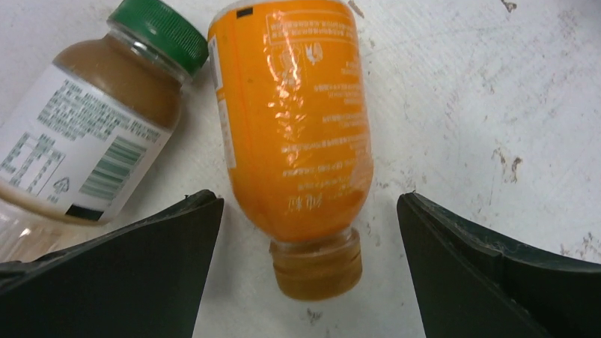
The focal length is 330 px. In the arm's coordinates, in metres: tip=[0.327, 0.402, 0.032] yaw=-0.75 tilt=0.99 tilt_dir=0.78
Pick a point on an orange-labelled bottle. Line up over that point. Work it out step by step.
Orange-labelled bottle: at (296, 123)
Spot straight below the gripper: (308, 198)
Error right in the image ~ -0.006 m
Error up in the image ~ 0.026 m
Image right, in the arm's axes = (cos(yaw), sin(yaw)) = (cos(-0.75), sin(-0.75)) = (0.732, -0.682)
Image up, in the arm's axes = (-sin(yaw), cos(yaw)) = (0.682, 0.732)
Move = error right * image right + error up * image up = -0.006 * (0.732, -0.682) + 0.026 * (0.682, 0.732) = (0.013, 0.023) m
New position = tip + move = (0.327, 0.402) + (0.013, 0.023) = (0.340, 0.425) m
Length of the move = sqrt(0.013**2 + 0.023**2) = 0.026 m
Lined up to begin with (within 0.02 m)? 0.026 >= 0.02, so no
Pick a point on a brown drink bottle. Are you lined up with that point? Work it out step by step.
Brown drink bottle: at (97, 130)
Spot straight below the gripper: (308, 198)
Error right in the image ~ -0.079 m
Error up in the image ~ 0.025 m
Image right, in the arm's axes = (cos(yaw), sin(yaw)) = (cos(-0.75), sin(-0.75)) = (0.732, -0.682)
Image up, in the arm's axes = (-sin(yaw), cos(yaw)) = (0.682, 0.732)
Move = error right * image right + error up * image up = -0.079 * (0.732, -0.682) + 0.025 * (0.682, 0.732) = (-0.041, 0.072) m
New position = tip + move = (0.327, 0.402) + (-0.041, 0.072) = (0.286, 0.474) m
Length of the move = sqrt((-0.041)**2 + 0.072**2) = 0.083 m
Lined up (within 0.02 m)? 0.083 >= 0.02, so no
